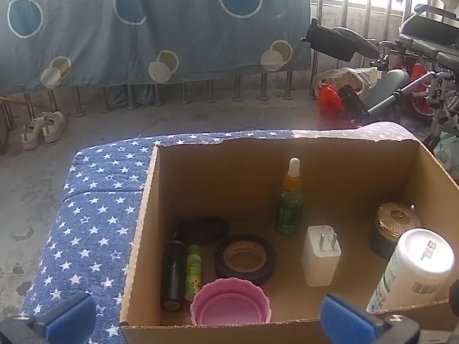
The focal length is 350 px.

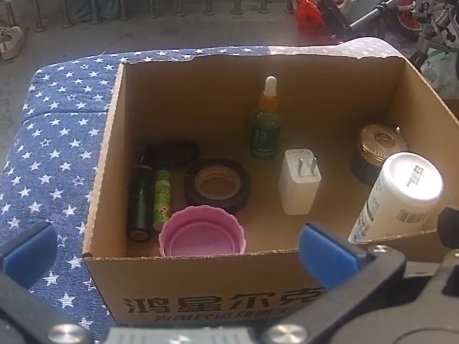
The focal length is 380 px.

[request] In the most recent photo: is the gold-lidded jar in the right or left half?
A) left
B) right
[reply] B
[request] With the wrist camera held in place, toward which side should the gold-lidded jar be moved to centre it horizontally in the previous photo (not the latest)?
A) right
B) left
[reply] B
